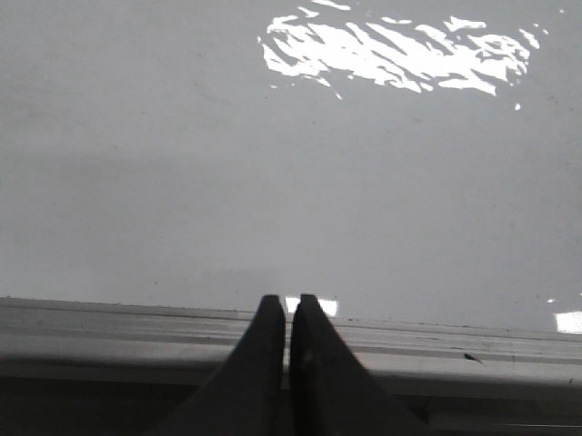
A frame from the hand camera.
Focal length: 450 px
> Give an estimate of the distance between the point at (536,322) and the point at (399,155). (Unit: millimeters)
about 88 millimeters
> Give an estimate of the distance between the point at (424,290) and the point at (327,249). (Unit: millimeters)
about 43 millimeters
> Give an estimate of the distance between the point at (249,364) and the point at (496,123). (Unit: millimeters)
about 182 millimeters
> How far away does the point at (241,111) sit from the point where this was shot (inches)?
about 7.8 inches
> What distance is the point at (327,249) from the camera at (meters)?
about 0.180 meters
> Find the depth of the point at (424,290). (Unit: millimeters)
about 182 millimeters
